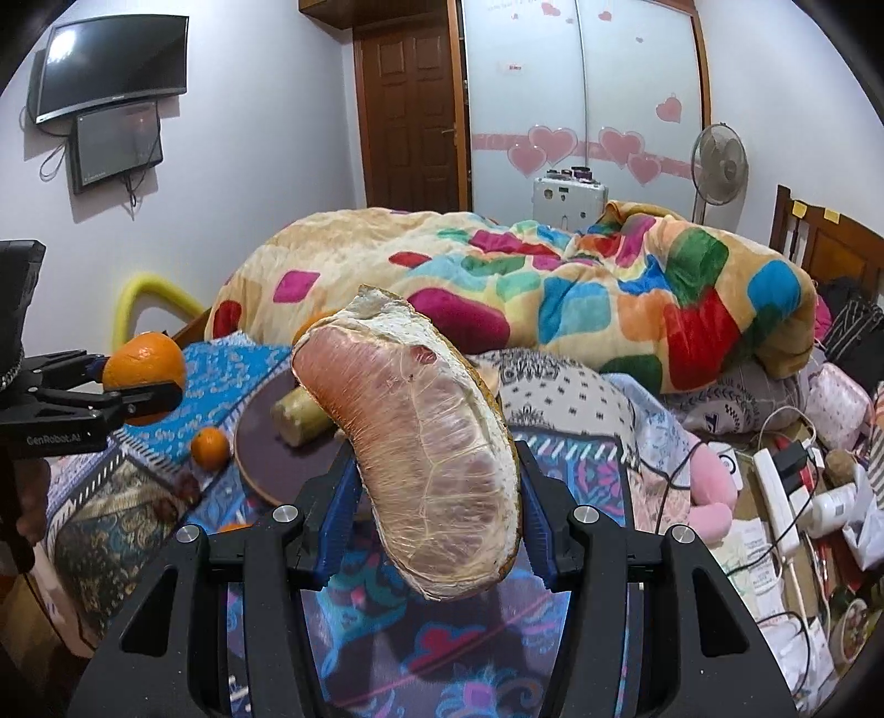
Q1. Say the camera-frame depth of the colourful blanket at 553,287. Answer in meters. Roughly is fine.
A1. It's 0.52 m away.

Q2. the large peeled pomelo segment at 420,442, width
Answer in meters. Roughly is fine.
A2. Probably around 0.05 m.

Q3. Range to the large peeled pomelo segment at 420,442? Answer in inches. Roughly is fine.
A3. Around 4 in.

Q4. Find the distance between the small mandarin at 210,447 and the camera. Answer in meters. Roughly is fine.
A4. 0.21 m from the camera.

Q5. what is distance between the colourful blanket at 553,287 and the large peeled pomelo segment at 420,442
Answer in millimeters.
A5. About 487 mm.

